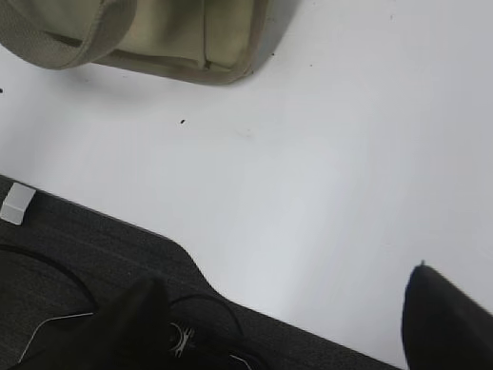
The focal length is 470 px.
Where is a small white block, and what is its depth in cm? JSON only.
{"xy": [19, 203], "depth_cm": 110.2}
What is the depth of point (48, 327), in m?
1.050
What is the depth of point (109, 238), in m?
1.101
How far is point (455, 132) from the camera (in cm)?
33.5
